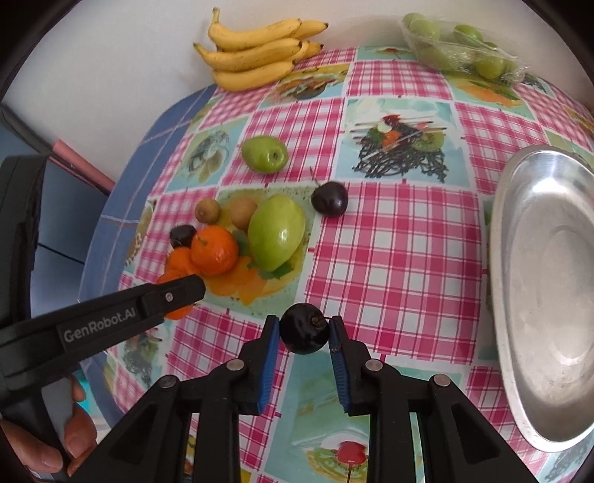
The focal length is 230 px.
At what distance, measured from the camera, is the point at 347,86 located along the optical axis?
217 mm

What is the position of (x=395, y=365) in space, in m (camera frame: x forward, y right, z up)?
(0.123, 0.058, -0.065)

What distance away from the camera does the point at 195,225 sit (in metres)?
0.23

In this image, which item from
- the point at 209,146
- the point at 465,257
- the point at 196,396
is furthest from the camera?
the point at 209,146

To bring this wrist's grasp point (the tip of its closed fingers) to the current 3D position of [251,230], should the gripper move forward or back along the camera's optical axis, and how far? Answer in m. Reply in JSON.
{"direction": "forward", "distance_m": 0.028}

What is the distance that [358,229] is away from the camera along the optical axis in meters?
0.16

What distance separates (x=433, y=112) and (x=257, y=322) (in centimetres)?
25.8

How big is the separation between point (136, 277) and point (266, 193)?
0.700 feet

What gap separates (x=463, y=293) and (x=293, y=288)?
0.12 m

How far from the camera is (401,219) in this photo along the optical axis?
15.1cm

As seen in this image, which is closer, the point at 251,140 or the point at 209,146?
the point at 251,140

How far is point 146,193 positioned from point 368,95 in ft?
1.19

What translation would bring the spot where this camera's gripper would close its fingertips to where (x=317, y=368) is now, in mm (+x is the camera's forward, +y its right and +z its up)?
(11, 10, -34)

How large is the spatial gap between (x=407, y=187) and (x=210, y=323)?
0.645 feet

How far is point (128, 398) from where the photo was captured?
0.644ft

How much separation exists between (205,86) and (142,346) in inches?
22.93

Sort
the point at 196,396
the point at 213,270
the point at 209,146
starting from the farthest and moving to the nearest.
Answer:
the point at 209,146 > the point at 213,270 > the point at 196,396

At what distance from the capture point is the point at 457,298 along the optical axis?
121 millimetres

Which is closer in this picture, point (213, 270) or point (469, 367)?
point (469, 367)

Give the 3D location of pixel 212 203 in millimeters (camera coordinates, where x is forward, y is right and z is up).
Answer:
(201, -84, 55)

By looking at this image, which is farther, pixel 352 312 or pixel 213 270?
pixel 213 270

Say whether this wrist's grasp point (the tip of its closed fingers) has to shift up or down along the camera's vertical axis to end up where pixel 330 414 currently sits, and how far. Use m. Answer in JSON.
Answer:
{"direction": "down", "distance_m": 0.064}

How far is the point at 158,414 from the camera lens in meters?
0.05

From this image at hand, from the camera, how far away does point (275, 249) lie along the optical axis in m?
0.15

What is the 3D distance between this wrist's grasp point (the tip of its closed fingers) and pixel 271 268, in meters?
0.05

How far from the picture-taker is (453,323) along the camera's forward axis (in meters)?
0.12

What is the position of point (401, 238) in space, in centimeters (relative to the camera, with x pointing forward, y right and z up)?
(14.7, 6.9, 1.6)
